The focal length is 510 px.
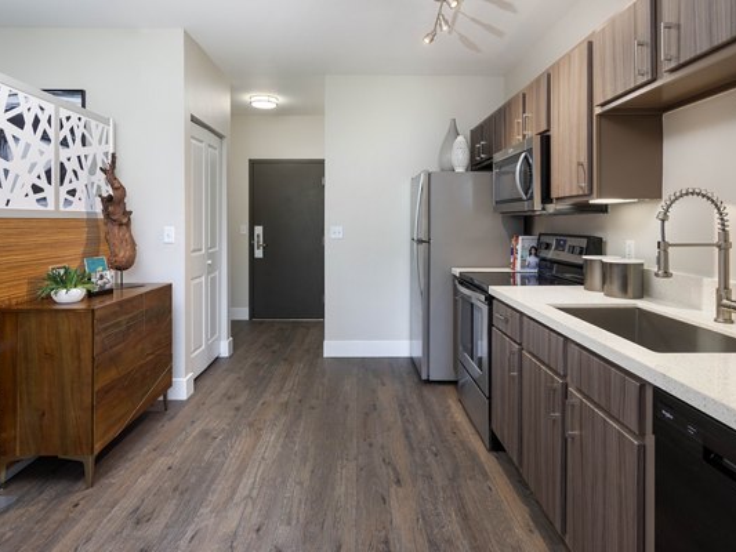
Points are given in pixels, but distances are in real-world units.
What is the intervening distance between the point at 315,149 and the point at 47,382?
455 centimetres

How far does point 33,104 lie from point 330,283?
2.63 m

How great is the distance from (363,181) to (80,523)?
3.27 metres

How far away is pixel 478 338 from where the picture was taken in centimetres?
287

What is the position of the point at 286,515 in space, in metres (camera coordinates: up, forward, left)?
(-0.97, 2.06, 0.33)

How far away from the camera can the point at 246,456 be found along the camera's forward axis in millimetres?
2590

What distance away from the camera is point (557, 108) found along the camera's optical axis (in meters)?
2.52

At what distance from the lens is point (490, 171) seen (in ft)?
12.6

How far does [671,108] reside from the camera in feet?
6.86

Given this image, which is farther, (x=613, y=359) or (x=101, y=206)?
(x=101, y=206)

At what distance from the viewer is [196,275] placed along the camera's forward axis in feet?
12.5

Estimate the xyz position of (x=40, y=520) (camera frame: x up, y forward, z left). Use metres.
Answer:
(-0.96, 1.98, 1.28)

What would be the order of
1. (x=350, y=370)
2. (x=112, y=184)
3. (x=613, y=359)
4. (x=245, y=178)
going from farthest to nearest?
(x=245, y=178) → (x=350, y=370) → (x=112, y=184) → (x=613, y=359)

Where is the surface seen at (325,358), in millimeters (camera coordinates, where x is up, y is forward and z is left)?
(-728, 4535, 380)

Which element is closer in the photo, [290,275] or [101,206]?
[101,206]

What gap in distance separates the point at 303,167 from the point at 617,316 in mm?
4833

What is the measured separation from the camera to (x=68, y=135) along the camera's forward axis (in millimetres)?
2694

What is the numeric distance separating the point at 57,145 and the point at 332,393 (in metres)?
2.23

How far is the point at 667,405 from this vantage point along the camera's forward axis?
1.12 meters

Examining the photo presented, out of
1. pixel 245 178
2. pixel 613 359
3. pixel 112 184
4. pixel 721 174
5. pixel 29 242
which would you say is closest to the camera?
pixel 613 359

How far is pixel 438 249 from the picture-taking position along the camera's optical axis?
3708mm

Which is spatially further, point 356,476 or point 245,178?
point 245,178

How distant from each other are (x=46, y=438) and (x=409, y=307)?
116 inches
